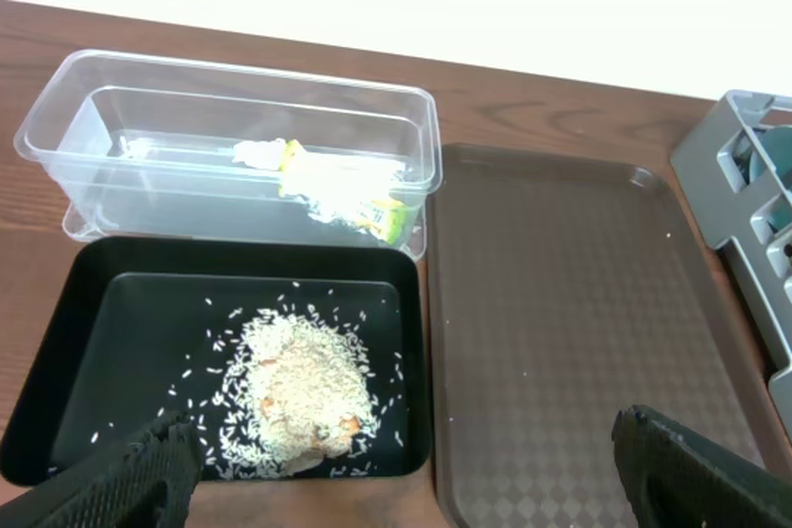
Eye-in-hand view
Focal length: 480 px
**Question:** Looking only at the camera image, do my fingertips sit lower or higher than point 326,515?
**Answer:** higher

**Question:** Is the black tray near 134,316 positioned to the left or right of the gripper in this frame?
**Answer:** left

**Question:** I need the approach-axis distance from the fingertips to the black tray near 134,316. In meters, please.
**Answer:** 0.259

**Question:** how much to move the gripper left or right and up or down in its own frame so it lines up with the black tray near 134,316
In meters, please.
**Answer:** left 0.221, then down 0.136

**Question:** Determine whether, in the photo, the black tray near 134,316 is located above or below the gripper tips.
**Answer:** above

